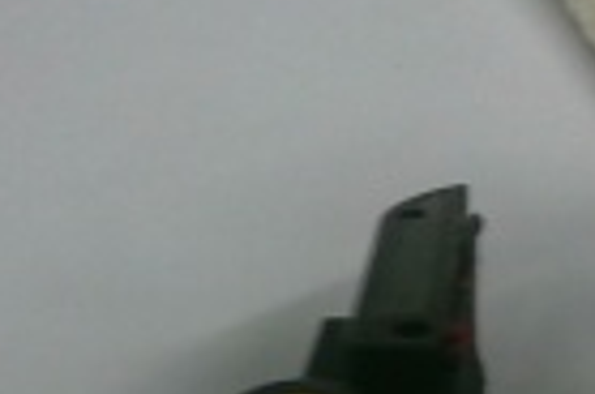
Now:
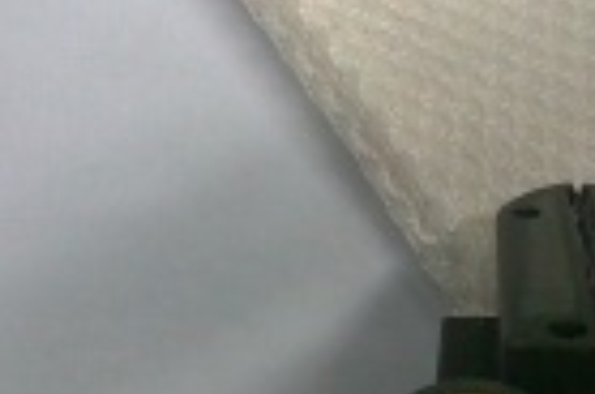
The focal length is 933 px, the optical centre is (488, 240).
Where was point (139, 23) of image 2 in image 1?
[559, 127]
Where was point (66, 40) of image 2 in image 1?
[504, 135]
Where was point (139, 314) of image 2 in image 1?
[562, 356]
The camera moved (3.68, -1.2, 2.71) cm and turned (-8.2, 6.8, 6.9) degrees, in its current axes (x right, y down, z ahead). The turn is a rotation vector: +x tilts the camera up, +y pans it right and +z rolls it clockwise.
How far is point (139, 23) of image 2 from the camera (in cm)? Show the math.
Match in image 1: (559, 127)
Lens distortion: small
With the camera's turn undone = (559, 127) rotated by (8.2, -6.8, -6.9) degrees = (426, -13)
Shift in x = 426 - 139 = 287 px
Pixels from centre = 426 - 488 = -62 px
Depth = (focal length · move right - pixels from centre · move ahead) / shift = (933 · 3.68 - (-62) · 2.71) / 287 = (3433.44 - (-168.02)) / 287 = 3601.46 / 287 = 12.5 cm
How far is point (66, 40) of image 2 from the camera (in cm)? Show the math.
Match in image 1: (504, 135)
Lens distortion: small
With the camera's turn undone = (504, 135) rotated by (8.2, -6.8, -6.9) degrees = (371, 1)
Shift in x = 371 - 66 = 305 px
Pixels from centre = 371 - 488 = -117 px
Depth = (focal length · move right - pixels from centre · move ahead) / shift = (933 · 3.68 - (-117) · 2.71) / 305 = (3433.44 - (-317.07)) / 305 = 3750.51 / 305 = 12.3 cm
